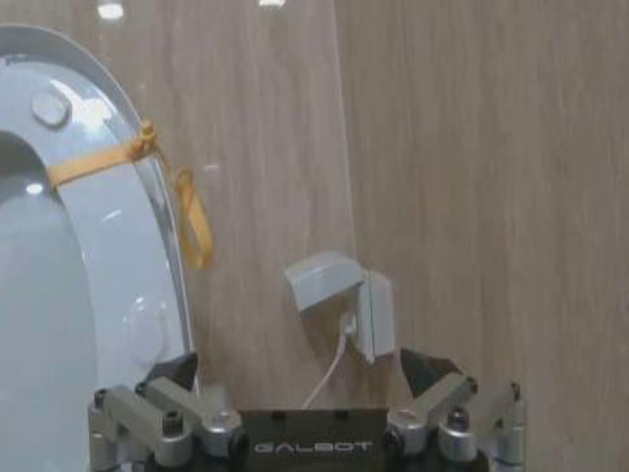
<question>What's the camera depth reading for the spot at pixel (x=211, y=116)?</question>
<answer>74.7 cm</answer>
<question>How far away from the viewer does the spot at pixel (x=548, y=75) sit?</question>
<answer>33.9 cm</answer>
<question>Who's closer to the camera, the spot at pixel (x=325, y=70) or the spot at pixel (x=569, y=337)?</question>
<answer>the spot at pixel (x=569, y=337)</answer>
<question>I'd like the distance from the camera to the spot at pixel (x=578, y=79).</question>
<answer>31.4 cm</answer>
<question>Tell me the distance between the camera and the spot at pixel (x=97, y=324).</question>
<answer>37.5 cm</answer>
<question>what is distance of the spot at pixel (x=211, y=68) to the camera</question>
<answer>75.0 cm</answer>
